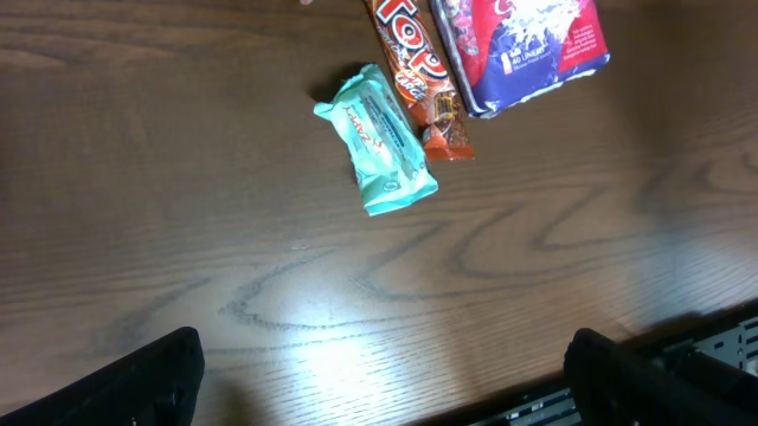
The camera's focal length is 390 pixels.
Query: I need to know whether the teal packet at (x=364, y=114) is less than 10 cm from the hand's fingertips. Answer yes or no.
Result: no
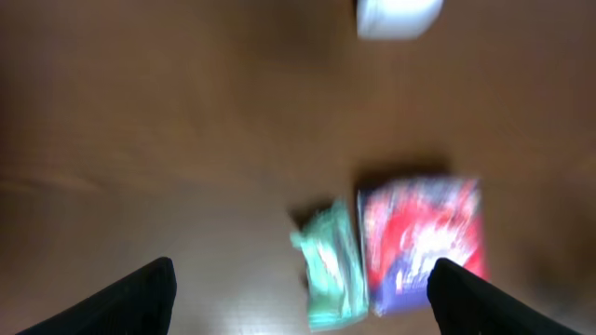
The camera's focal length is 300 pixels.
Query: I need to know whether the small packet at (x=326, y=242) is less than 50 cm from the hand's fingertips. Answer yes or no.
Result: yes
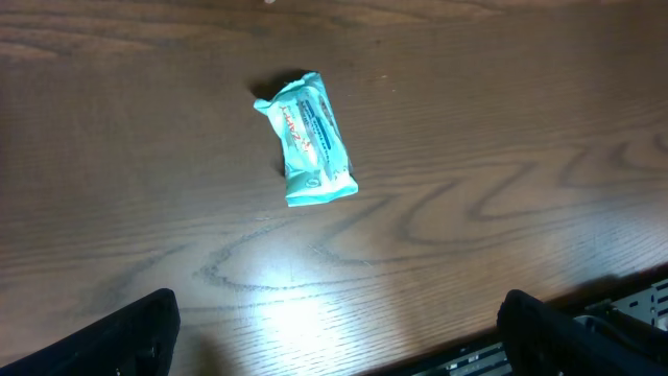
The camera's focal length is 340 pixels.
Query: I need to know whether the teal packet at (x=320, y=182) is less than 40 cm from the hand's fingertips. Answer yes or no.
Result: yes
